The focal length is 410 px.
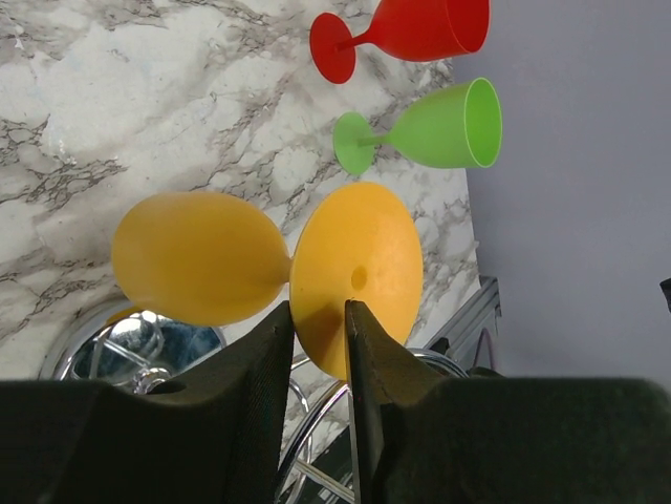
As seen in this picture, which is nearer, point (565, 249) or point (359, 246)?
point (359, 246)

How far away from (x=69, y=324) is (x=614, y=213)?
0.726 metres

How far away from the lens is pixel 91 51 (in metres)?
0.291

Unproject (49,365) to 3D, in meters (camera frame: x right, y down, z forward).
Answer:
(-0.199, 0.074, 0.279)

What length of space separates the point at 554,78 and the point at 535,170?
0.145 m

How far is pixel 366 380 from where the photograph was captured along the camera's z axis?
80mm

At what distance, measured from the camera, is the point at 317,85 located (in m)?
0.452

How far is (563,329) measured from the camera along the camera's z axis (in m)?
0.773

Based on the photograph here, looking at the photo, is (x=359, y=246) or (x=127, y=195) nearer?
(x=359, y=246)

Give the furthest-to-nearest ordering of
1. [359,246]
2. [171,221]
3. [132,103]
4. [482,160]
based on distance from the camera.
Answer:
1. [482,160]
2. [132,103]
3. [171,221]
4. [359,246]

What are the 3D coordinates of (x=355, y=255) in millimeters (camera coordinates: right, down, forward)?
(6, -1, 155)

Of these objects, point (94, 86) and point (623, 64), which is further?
point (623, 64)

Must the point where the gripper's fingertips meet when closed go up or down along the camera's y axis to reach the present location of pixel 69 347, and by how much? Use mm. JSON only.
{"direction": "down", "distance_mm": 43}

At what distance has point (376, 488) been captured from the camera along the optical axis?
0.064m

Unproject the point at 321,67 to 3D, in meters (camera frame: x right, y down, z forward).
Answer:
(-0.020, -0.209, 0.452)

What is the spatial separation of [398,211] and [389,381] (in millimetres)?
104

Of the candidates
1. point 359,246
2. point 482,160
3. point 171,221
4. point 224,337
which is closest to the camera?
point 359,246

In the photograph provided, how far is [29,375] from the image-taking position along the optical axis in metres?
0.280

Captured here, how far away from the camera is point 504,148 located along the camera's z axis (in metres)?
0.711

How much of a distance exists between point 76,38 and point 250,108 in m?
0.146

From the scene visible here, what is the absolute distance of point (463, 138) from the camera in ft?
1.202

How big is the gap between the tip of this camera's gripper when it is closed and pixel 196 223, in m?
0.091

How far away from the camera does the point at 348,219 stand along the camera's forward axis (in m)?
0.149

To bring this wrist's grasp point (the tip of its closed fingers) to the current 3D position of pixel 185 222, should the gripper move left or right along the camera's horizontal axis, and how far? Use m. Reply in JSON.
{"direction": "left", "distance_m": 0.070}

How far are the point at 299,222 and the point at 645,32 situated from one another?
20.51 inches

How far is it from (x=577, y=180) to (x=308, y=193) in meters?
0.467

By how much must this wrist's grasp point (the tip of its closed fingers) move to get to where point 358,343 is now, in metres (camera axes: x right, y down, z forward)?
(0.012, 0.002, -0.049)
